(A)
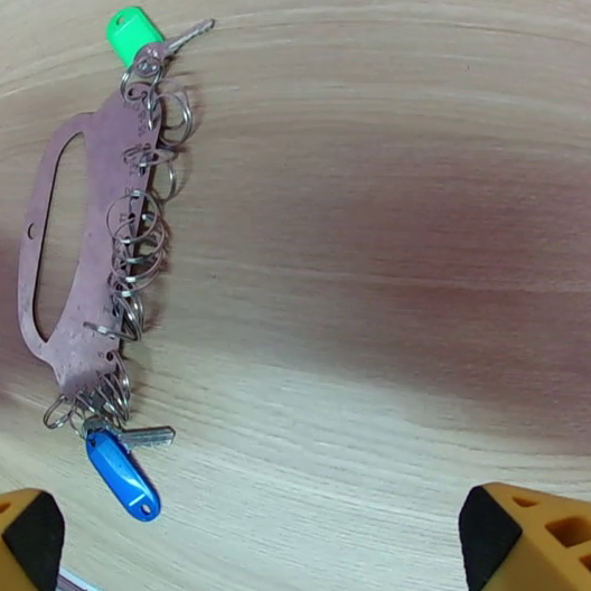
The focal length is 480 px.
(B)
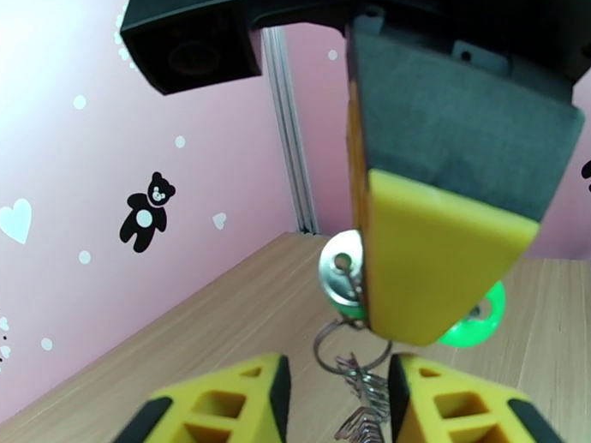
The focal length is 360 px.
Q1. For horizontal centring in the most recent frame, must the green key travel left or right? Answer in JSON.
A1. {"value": "left"}

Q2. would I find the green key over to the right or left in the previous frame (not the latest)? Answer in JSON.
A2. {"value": "left"}

